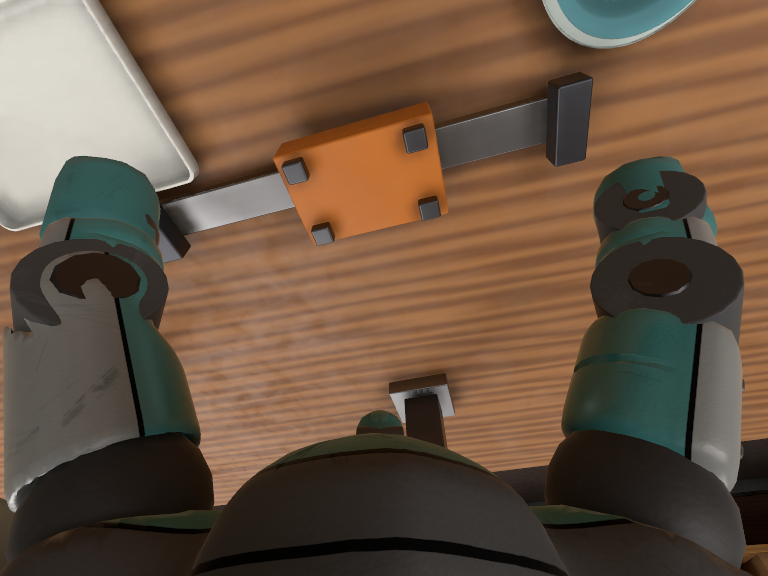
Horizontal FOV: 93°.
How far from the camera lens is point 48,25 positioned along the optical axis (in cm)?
25.2

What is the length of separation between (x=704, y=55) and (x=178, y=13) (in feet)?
1.25

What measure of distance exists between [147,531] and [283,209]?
1.030 ft

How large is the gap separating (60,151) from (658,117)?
1.636 ft

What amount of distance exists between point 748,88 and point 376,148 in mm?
297

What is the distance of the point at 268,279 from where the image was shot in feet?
1.32

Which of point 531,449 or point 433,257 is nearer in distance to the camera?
point 433,257

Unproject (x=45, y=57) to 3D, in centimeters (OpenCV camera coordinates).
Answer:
(-24.5, -16.7, 26.4)

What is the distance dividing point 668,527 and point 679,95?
362 millimetres

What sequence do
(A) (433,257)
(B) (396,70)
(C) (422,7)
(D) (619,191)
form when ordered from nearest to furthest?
(D) (619,191)
(C) (422,7)
(B) (396,70)
(A) (433,257)

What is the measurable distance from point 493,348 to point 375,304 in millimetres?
176

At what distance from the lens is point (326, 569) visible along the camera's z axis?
2.5 cm

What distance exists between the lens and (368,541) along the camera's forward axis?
26mm

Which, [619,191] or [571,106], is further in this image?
[571,106]

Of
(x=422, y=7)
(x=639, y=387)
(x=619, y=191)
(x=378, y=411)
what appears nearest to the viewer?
(x=639, y=387)

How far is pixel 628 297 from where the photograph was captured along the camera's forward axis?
0.07 meters

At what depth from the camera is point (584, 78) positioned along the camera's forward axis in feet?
0.82

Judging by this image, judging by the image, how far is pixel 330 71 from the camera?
0.27 metres

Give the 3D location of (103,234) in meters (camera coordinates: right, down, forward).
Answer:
(-0.057, -0.011, 0.074)

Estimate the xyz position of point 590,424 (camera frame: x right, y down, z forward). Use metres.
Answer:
(0.033, 0.022, 0.059)

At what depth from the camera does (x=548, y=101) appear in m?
0.27

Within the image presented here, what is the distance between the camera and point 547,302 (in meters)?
0.43

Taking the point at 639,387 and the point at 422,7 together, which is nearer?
the point at 639,387
